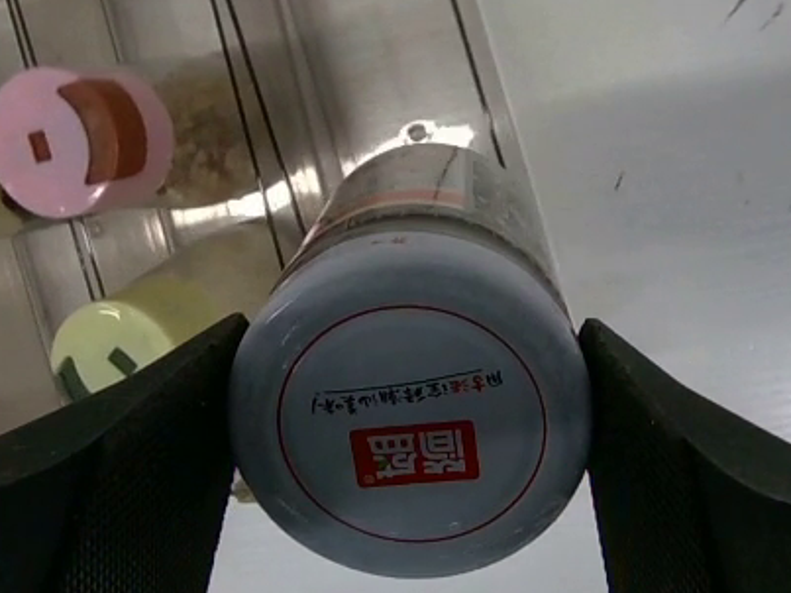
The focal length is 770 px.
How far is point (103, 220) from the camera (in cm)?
35.7
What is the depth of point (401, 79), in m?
0.32
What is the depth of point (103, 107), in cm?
22.9
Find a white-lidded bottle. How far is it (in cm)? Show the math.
Position in the image: (411, 397)
Edge pixels: (232, 423), (566, 317)
Apparent size = √((566 − 232)² + (423 − 317)²) = 350 px
Actual size ≈ 5.7 cm
Depth = focal length × actual size ÷ apparent size = 770 × 5.7 ÷ 350 = 12.5 cm
